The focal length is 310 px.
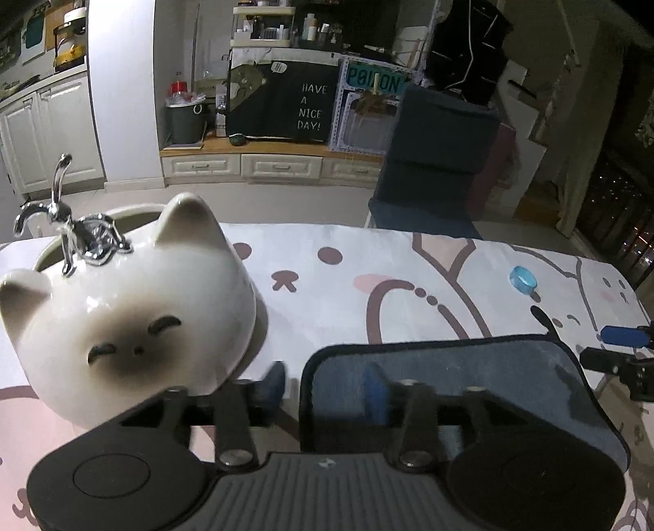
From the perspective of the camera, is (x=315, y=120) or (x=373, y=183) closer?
(x=315, y=120)

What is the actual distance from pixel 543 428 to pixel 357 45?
2.143 meters

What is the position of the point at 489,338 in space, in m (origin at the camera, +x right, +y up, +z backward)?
(0.154, -0.037, -0.258)

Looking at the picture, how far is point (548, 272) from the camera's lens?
363mm

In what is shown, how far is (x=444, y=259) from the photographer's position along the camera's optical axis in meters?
0.329

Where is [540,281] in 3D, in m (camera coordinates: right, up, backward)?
(0.291, 0.023, -0.342)

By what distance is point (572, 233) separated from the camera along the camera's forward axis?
2.170 m

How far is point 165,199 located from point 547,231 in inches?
117.53

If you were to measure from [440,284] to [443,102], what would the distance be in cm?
76.4

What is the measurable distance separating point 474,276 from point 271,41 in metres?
1.677

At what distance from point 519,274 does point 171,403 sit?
15.05 inches

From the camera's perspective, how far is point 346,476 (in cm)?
5.5

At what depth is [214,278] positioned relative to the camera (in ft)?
0.520

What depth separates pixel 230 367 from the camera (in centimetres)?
19.4

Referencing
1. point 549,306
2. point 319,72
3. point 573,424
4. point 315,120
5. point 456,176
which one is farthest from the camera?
point 315,120

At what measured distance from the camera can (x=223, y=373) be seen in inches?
7.44

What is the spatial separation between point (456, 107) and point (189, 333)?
981mm

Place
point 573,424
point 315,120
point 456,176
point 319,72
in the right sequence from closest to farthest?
point 573,424 < point 456,176 < point 319,72 < point 315,120

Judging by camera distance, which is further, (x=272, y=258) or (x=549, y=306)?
(x=549, y=306)

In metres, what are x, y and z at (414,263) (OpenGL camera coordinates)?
(0.094, 0.038, -0.315)

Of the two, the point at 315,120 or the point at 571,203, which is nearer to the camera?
the point at 315,120

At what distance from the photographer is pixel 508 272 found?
1.114 feet

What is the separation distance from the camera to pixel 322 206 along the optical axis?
170.8 cm
